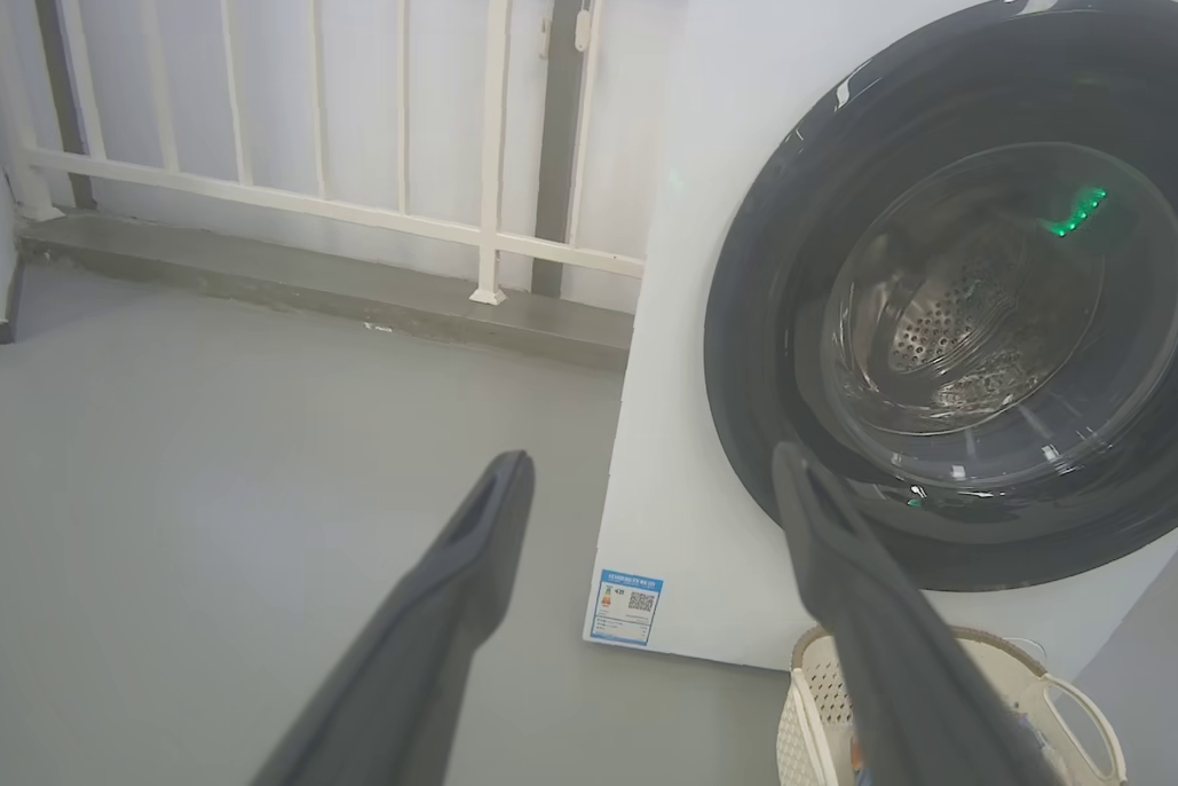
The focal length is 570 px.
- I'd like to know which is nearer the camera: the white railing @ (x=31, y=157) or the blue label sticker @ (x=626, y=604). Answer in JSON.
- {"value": "blue label sticker"}
